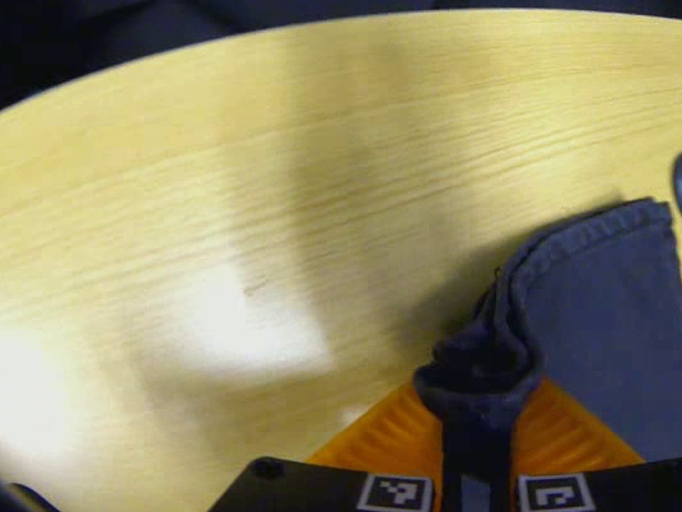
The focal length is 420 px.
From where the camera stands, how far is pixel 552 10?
18.0 centimetres

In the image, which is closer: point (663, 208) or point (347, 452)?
point (347, 452)

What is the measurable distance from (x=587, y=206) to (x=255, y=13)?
0.602m

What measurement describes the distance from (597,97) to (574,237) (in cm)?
10.3

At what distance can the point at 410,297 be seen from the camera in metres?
0.164

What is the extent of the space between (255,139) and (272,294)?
6.8 cm

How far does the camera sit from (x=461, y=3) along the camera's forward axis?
39.8 cm

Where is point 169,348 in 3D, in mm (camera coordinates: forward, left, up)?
(151, 71, -42)

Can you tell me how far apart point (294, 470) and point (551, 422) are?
0.231ft

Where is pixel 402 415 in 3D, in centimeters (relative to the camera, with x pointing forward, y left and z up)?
(11.3, -1.5, -5.4)

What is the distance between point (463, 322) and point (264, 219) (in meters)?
0.095

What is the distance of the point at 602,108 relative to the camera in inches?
7.10

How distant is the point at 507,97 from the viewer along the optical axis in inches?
6.74

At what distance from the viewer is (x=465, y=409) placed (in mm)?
106

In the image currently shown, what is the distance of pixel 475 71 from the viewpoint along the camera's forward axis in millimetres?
169

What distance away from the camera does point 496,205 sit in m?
0.170

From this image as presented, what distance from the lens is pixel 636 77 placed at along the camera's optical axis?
0.608ft

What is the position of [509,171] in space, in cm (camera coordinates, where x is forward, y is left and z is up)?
(17.1, -7.6, 4.4)

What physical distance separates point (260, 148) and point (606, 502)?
6.52 inches

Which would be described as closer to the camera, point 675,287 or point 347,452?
point 347,452

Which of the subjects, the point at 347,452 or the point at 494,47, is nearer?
the point at 347,452
